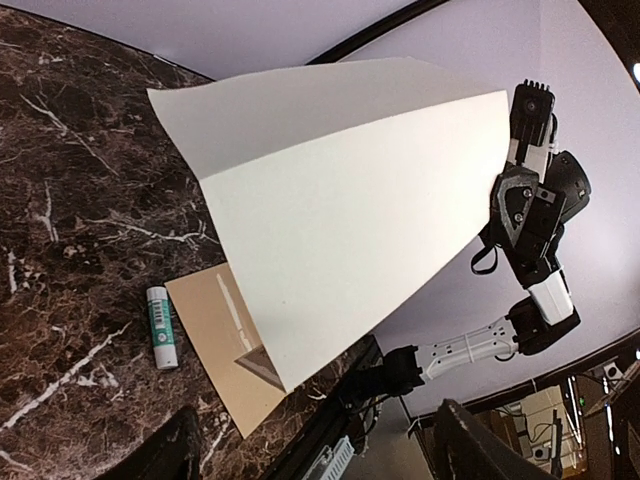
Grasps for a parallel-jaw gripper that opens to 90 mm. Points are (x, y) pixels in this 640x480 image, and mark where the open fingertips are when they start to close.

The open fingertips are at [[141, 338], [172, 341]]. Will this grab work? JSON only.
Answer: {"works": true}

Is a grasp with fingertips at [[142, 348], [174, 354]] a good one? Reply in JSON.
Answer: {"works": true}

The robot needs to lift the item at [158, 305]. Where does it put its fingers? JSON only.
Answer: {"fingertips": [[133, 310], [172, 312]]}

